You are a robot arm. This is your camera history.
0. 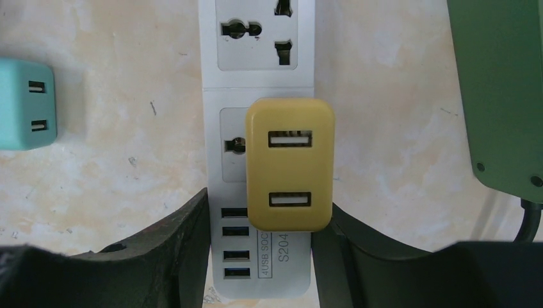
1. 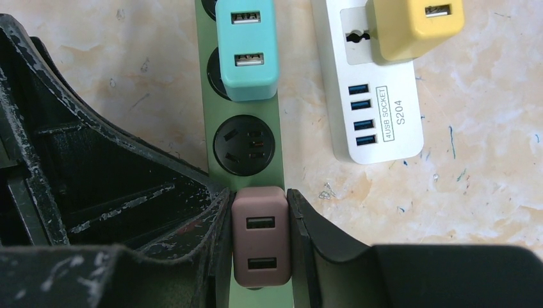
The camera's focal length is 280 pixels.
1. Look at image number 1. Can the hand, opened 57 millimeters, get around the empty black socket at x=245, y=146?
yep
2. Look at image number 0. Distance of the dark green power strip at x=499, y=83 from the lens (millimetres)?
Close to 137 millimeters.
